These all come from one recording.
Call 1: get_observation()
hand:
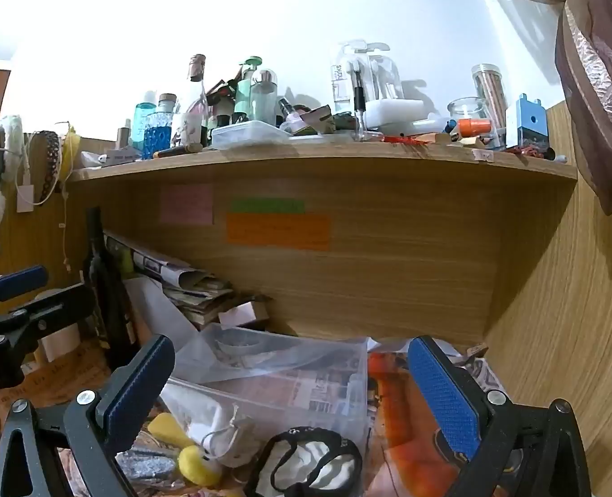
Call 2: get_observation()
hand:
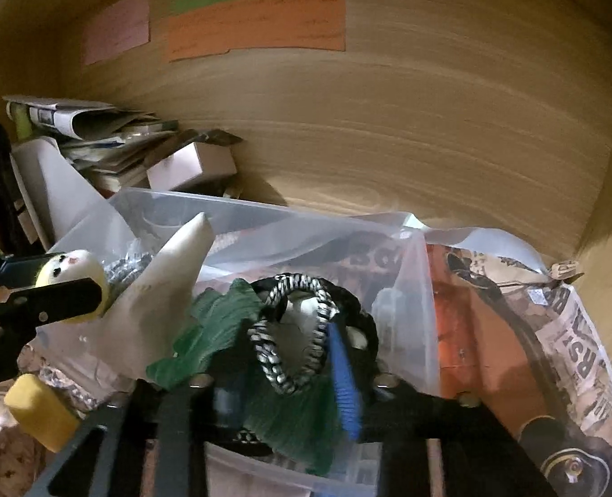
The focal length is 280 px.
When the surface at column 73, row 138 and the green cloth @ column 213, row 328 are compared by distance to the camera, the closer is the green cloth @ column 213, row 328.
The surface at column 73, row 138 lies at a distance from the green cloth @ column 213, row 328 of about 26.1 cm.
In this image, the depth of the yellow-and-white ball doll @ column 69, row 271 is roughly 10.4 cm.
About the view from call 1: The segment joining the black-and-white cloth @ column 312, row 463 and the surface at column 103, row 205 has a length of 59.6 cm.
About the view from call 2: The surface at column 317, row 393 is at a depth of 11.4 cm.
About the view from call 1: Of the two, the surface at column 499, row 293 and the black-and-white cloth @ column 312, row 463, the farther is the surface at column 499, row 293.
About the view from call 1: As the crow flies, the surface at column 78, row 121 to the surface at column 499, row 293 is 123.6 cm.
